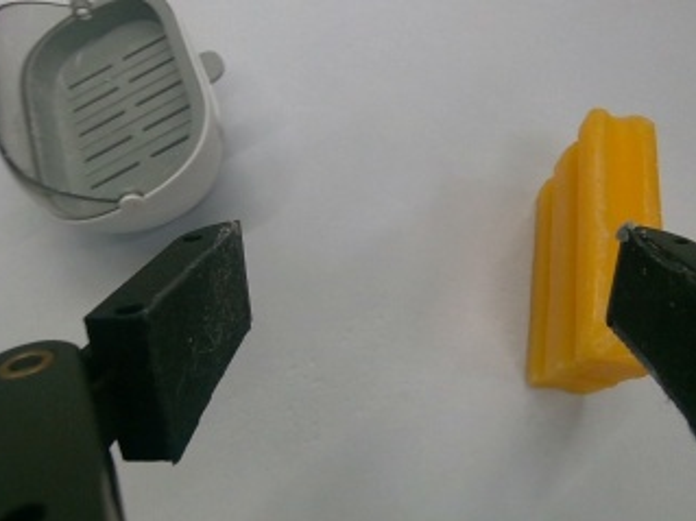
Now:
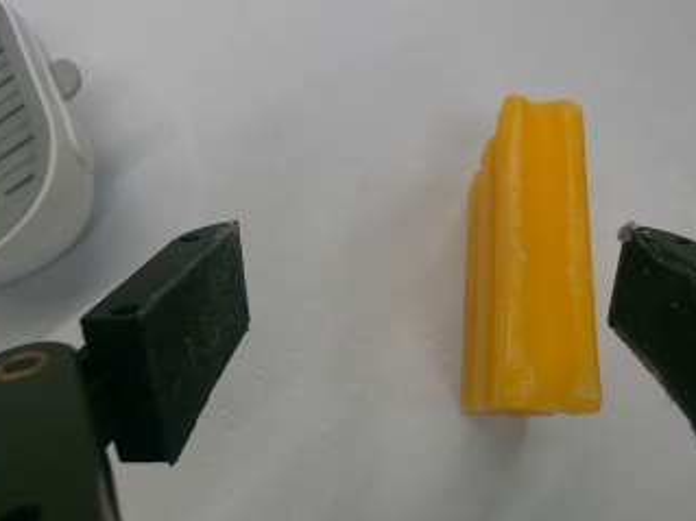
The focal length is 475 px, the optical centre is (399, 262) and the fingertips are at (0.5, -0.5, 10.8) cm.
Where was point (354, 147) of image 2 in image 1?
[436, 151]
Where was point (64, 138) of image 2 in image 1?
[212, 111]
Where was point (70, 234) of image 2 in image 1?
[198, 195]
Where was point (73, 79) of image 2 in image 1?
[217, 67]
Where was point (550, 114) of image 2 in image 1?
[628, 126]
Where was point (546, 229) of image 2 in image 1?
[626, 215]
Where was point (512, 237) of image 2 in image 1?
[597, 219]
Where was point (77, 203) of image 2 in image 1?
[209, 169]
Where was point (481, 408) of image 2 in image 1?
[557, 368]
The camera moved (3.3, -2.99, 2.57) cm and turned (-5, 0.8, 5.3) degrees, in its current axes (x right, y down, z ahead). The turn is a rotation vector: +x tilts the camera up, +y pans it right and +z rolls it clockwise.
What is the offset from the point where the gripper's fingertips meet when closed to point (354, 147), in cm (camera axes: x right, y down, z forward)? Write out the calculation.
In image 1: (436, 151)
Lens distortion: small
Corrected for the turn = (436, 151) rotated by (5, -0.8, -5.3) degrees = (418, 104)
Parallax in x = 418 - 354 = 64 px
Pixels from centre = 418 - 399 = 19 px
Depth = (focal length × move right - pixels from centre × move ahead) / parallax = (475 × 3.3 - 19 × 2.57) / 64 = (1567.5 - 48.83) / 64 = 1518.67 / 64 = 23.7 cm
Right of the camera = (x - centre x) × depth / focal length = (354 - 399) × 23.7 / 475 = -2.2 cm
Down from the camera = (y - centre y) × depth / focal length = (147 - 262) × 23.7 / 475 = -5.7 cm
Offset = (right, down, depth) - fingertips = (-2.2, -5.7, 23.7) - (0.5, -0.5, 10.8) = (-2.7, -5.2, 12.9) cm
Would closing now pinch that exact spot? no
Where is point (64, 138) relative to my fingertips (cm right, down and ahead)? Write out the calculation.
In image 1: (212, 111)
Lens distortion: small
Corrected for the turn = (212, 111) rotated by (5, -0.8, -5.3) degrees = (183, 82)
Parallax in x = 183 - 64 = 119 px
Pixels from centre = 183 - 399 = -216 px
Depth = (focal length × move right - pixels from centre × move ahead) / parallax = (475 × 3.3 - (-216) × 2.57) / 119 = (1567.5 - (-555.12)) / 119 = 2122.62 / 119 = 17.8 cm
Right of the camera ≈ -12.7 cm
Down from the camera ≈ -4.7 cm
Offset = (right, down, depth) - fingertips = (-12.7, -4.7, 17.8) - (0.5, -0.5, 10.8) = (-13.2, -4.2, 7.0) cm
Would closing now pinch that exact spot? no
